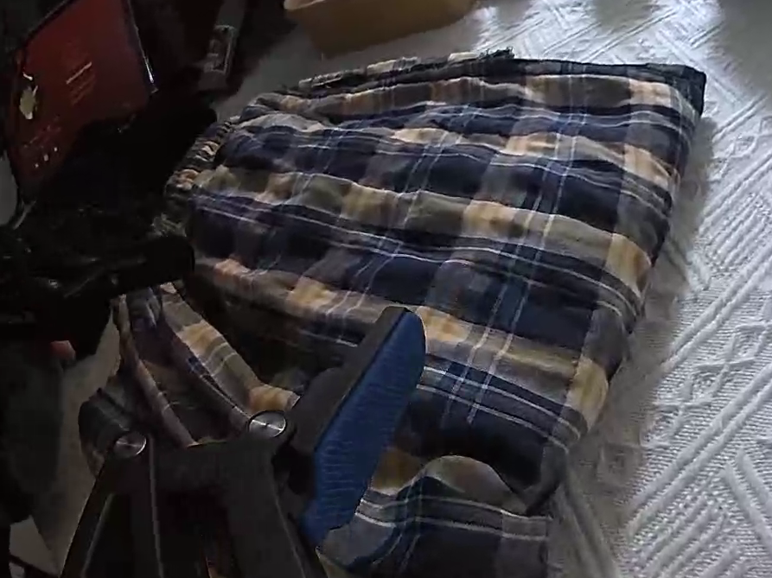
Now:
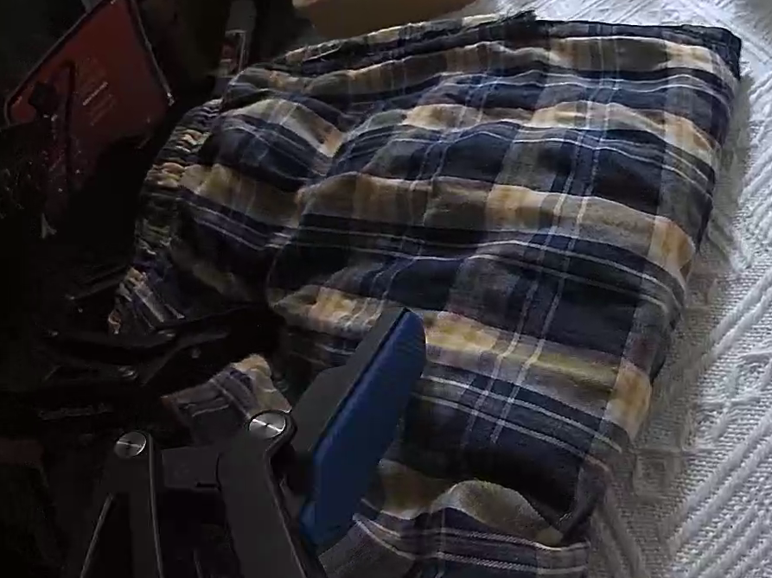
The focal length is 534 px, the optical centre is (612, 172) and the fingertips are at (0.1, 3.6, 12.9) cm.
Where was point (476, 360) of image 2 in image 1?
[453, 350]
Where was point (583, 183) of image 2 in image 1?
[550, 202]
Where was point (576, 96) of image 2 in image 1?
[546, 128]
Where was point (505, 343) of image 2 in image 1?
[477, 335]
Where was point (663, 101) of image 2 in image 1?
[624, 134]
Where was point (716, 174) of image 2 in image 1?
[673, 200]
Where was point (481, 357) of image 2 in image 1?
[457, 347]
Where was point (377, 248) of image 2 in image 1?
[357, 243]
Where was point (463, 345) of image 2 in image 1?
[440, 335]
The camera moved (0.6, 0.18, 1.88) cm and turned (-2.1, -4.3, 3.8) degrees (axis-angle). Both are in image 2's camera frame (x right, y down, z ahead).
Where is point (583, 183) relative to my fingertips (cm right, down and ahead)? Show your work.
In image 1: (550, 202)
Lens distortion: small
Corrected for the turn = (550, 202) rotated by (2.1, 4.3, -3.8) degrees = (592, 185)
Disparity in x = 592 − 583 = 9 px, too small to triangulate
Depth ≈ 14.7 cm
Right of the camera = (x − centre x) × depth / focal length = (583 − 612) × 14.7 / 534 = -0.8 cm
Down from the camera = (y − centre y) × depth / focal length = (183 − 172) × 14.7 / 534 = 0.3 cm
Offset = (right, down, depth) − fingertips = (-0.8, 0.3, 14.7) − (0.1, 3.6, 12.9) = (-0.9, -3.3, 1.8) cm
Is that point where the fingertips would close? no
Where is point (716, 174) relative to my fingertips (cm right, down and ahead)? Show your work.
In image 1: (673, 200)
Lens distortion: small
Corrected for the turn = (673, 200) rotated by (2.1, 4.3, -3.8) degrees = (715, 175)
Disparity in x = 715 − 716 = -1 px, too small to triangulate
Depth ≈ 16.9 cm
Right of the camera = (x − centre x) × depth / focal length = (716 − 612) × 16.9 / 534 = 3.3 cm
Down from the camera = (y − centre y) × depth / focal length = (174 − 172) × 16.9 / 534 = 0.1 cm
Offset = (right, down, depth) − fingertips = (3.3, 0.1, 16.9) − (0.1, 3.6, 12.9) = (3.2, -3.5, 4.0) cm
Is that point where the fingertips would close? no
